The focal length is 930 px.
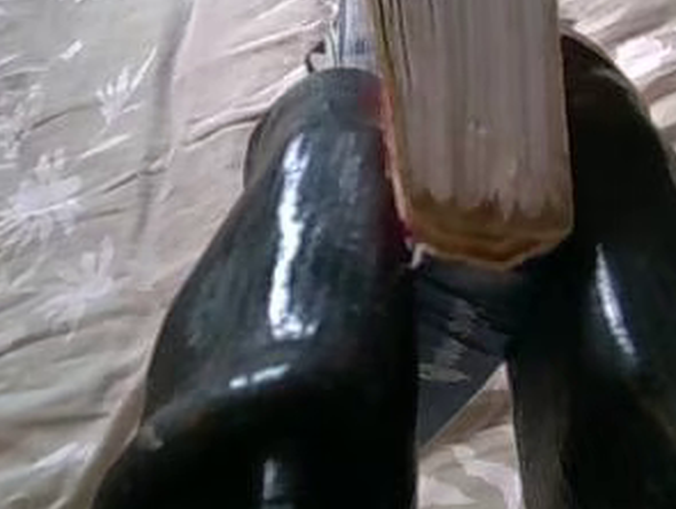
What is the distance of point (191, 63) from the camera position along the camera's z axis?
69.0cm

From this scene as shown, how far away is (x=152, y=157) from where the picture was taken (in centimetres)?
64.7

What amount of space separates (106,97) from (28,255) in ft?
0.467

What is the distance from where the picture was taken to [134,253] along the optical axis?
597mm

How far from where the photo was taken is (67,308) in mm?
594

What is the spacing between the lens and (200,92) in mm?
666

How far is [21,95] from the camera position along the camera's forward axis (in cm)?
76.2

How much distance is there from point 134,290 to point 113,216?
73 millimetres

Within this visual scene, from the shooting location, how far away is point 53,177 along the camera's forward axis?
0.682 meters

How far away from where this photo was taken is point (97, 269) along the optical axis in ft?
1.982

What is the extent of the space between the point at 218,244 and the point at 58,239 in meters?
0.596

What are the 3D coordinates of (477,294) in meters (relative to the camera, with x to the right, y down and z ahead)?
(0.010, 0.003, 0.067)

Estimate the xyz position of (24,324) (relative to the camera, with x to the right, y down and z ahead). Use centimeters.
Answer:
(-19.8, 4.3, 60.3)

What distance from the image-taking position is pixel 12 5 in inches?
33.47

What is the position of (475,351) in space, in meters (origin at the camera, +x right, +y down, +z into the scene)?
(0.011, 0.008, 0.072)
